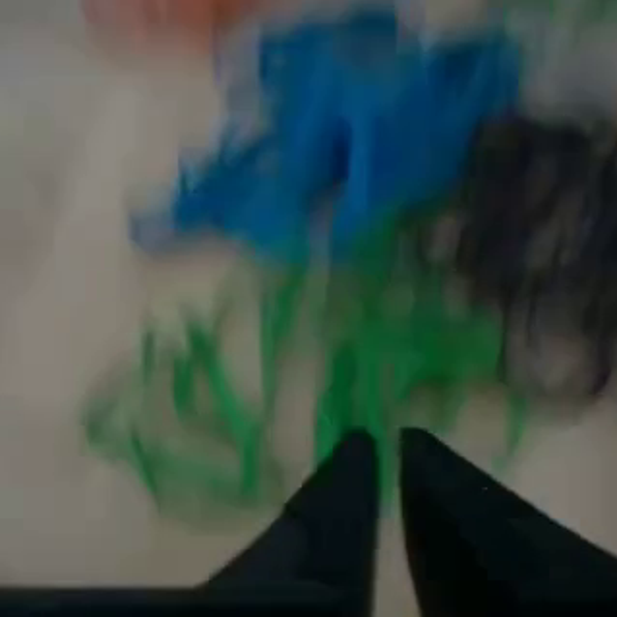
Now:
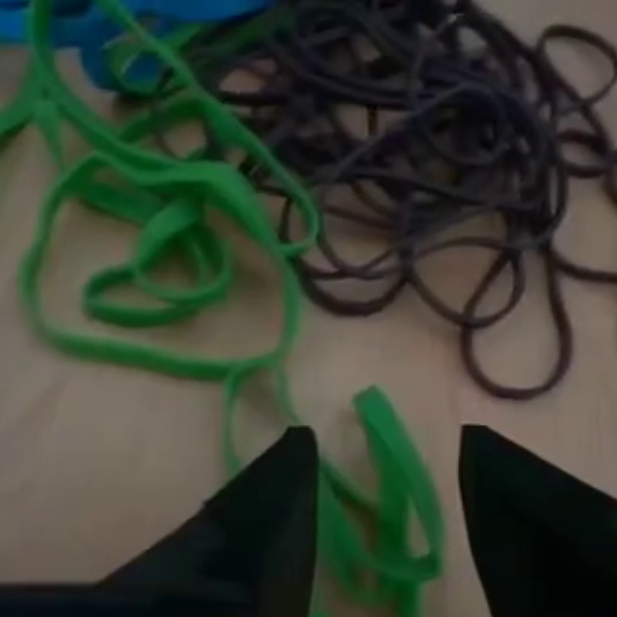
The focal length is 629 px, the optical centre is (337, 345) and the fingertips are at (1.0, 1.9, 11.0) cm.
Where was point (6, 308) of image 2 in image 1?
[308, 446]
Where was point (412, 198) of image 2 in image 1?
[602, 307]
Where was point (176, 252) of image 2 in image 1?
[423, 381]
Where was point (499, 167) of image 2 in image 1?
out of view
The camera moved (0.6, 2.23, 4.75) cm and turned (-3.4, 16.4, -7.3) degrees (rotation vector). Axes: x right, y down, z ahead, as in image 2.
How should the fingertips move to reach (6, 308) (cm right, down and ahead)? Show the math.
Match in image 1: (308, 446)
Lens distortion: small
Without the rotation = (308, 446) rotated by (3.4, -16.4, 7.3) degrees = (110, 396)
Disparity in x = 110 - 6 = 104 px
Pixels from centre = 110 - 337 = -227 px
Depth = (focal length · move right - pixels from centre · move ahead) / disparity = (629 · 0.6 - (-227) · 4.75) / 104 = (377.4 - (-1078.25)) / 104 = 1455.65 / 104 = 14.0 cm
Right of the camera = (x - centre x) · depth / focal length = (6 - 337) · 14.0 / 629 = -7.4 cm
Down from the camera = (y - centre y) · depth / focal length = (308 - 345) · 14.0 / 629 = -0.8 cm
Offset = (right, down, depth) - fingertips = (-7.4, -0.8, 14.0) - (1.0, 1.9, 11.0) = (-8.4, -2.7, 3.0) cm
Between the fingers? no
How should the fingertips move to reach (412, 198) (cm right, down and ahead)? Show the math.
Match in image 1: (602, 307)
Lens distortion: small
Without the rotation = (602, 307) rotated by (3.4, -16.4, 7.3) degrees = (414, 294)
Disparity in y = 294 - 198 = 96 px
Pixels from centre = 294 - 345 = -51 px
Depth = (focal length · move down - pixels from centre · move ahead) / disparity = (629 · 2.23 - (-51) · 4.75) / 96 = (1402.67 - (-242.25)) / 96 = 1644.92 / 96 = 17.1 cm
Right of the camera = (x - centre x) · depth / focal length = (412 - 337) · 17.1 / 629 = 2.0 cm
Down from the camera = (y - centre y) · depth / focal length = (198 - 345) · 17.1 / 629 = -4.0 cm
Offset = (right, down, depth) - fingertips = (2.0, -4.0, 17.1) - (1.0, 1.9, 11.0) = (1.0, -5.9, 6.1) cm
Between the fingers? no
